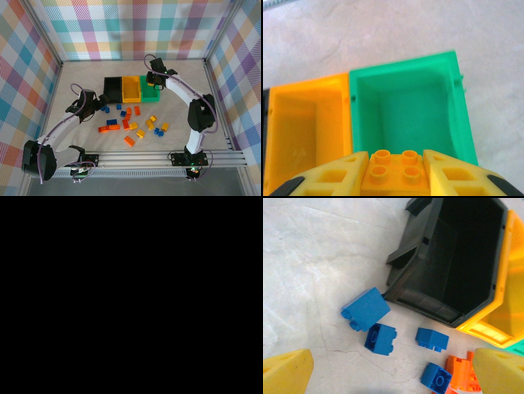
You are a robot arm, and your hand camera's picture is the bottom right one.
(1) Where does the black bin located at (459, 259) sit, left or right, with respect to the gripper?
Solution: right
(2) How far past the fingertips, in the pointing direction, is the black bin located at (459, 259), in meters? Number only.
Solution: 0.188
